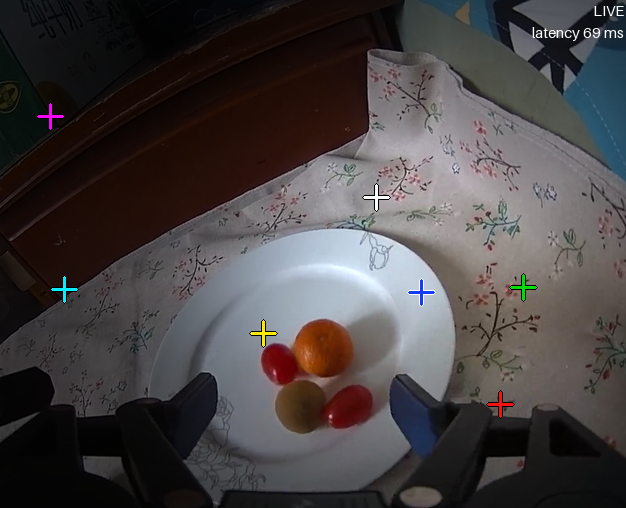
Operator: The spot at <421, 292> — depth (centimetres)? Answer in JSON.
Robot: {"value_cm": 23.7}
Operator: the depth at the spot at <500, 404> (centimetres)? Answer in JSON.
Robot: {"value_cm": 17.8}
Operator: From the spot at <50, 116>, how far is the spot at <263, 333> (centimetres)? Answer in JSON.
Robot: {"value_cm": 26.4}
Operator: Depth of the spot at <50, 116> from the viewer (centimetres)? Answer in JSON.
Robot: {"value_cm": 28.2}
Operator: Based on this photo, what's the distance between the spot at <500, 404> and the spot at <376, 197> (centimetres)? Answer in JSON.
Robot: {"value_cm": 20.6}
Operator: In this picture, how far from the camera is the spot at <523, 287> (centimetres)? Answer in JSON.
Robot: {"value_cm": 22.7}
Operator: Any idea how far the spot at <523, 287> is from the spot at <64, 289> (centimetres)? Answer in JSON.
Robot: {"value_cm": 46.0}
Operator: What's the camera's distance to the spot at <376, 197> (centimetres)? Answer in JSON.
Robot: {"value_cm": 33.8}
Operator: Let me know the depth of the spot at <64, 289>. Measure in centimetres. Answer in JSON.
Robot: {"value_cm": 40.6}
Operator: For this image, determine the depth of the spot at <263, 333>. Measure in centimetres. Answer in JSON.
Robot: {"value_cm": 27.1}
